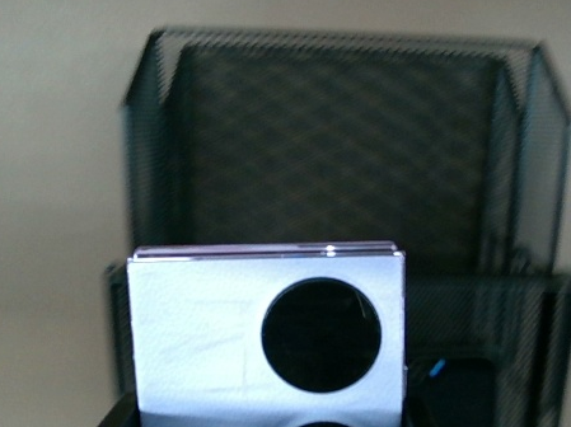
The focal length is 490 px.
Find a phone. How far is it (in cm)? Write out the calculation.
Location: (267, 347)
Edge pixels: (137, 392), (405, 389)
Span in the image = sqrt((405 - 137)**2 + (392 - 389)**2) = 268 px
Physical span ~ 7.6 cm
Depth = focal length * physical span / span in the image = 490 * 7.6 / 268 = 13.9 cm
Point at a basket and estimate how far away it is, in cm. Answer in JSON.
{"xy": [347, 120], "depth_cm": 38.5}
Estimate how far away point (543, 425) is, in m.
0.293
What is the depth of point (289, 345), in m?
0.137
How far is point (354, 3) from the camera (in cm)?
36.7
